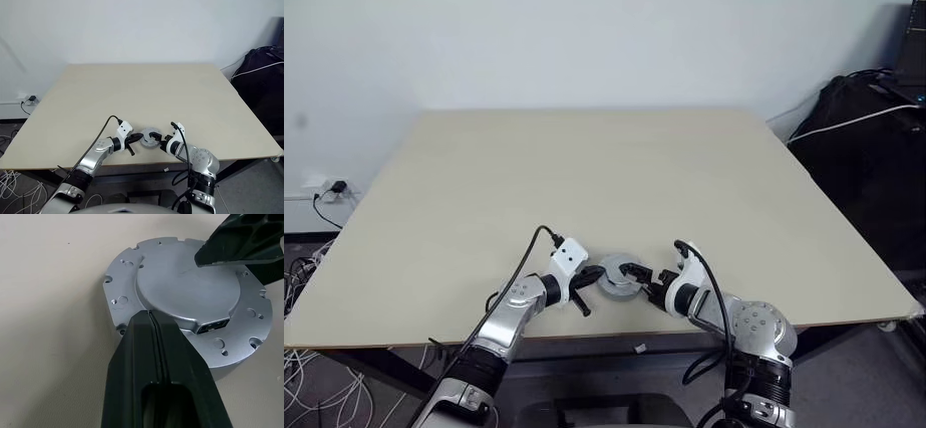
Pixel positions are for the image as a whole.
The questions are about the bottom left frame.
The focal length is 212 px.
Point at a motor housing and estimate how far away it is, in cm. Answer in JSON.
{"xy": [189, 304], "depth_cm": 10.4}
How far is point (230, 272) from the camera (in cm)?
11.7
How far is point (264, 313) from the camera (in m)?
0.108
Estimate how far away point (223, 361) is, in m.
0.094
